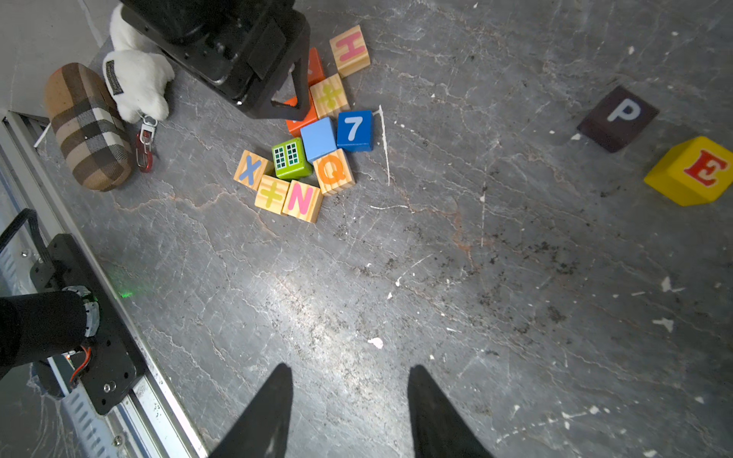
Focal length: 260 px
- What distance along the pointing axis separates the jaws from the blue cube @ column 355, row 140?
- 6.6 in
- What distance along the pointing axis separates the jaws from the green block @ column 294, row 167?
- 6.5 in
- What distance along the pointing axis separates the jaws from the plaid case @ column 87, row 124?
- 9.1 in
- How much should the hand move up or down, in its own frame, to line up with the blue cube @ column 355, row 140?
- Up by 2.1 in
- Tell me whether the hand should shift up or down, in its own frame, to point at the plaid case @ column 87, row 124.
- Up
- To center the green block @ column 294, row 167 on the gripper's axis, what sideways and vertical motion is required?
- Left by 2.1 in, then up by 1.2 in
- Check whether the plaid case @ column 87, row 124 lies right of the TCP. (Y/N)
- N
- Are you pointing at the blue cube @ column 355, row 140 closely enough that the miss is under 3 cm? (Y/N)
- N
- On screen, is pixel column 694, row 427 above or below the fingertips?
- Below
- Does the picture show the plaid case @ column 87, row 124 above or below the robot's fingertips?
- Above
